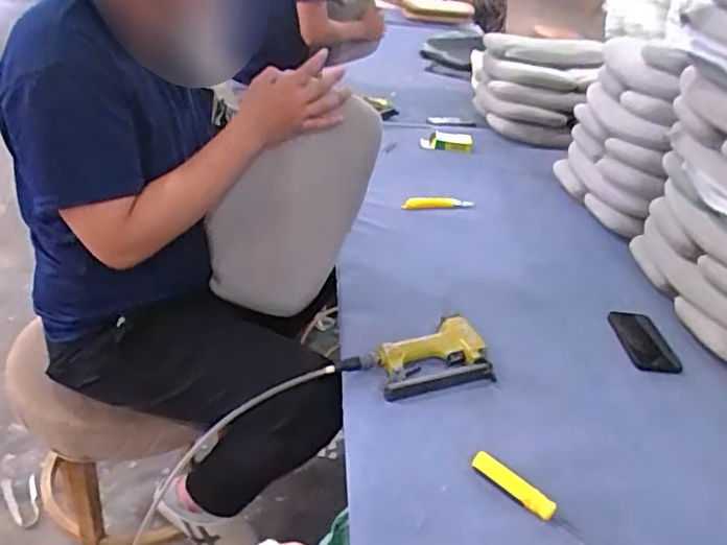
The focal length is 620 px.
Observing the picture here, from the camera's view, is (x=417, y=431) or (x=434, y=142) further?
(x=434, y=142)

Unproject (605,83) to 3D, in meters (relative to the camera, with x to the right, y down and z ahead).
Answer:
(0.553, -0.433, 1.427)

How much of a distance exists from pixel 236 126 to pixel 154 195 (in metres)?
0.192

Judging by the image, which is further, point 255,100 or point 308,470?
point 308,470

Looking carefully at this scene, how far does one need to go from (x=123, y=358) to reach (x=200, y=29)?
73.7cm

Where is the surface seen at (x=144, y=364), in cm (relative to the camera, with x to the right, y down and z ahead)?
(-37.4, 15.8, 106.8)

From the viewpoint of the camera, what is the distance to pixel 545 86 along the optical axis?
1.900m

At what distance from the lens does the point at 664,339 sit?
1120 millimetres

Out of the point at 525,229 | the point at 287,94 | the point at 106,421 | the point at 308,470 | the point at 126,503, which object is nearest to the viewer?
the point at 287,94

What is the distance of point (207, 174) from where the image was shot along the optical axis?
1.098 meters

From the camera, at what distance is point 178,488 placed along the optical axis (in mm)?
1311

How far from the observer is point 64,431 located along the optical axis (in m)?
1.143

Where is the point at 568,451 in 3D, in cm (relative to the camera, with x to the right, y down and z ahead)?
(28.0, 24.4, 85.2)

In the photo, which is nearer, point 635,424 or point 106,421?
point 635,424

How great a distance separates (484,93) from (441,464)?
1.599m

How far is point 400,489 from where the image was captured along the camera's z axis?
772mm

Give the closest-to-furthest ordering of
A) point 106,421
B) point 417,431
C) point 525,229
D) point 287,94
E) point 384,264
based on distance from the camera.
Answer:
point 417,431, point 287,94, point 106,421, point 384,264, point 525,229

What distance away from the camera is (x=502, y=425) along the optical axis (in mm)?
890

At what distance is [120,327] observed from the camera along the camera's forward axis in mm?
1048

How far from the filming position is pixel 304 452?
116.1 cm

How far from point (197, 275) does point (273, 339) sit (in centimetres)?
18.4

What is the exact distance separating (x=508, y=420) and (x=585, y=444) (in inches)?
4.27

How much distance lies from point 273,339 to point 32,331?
0.460 metres
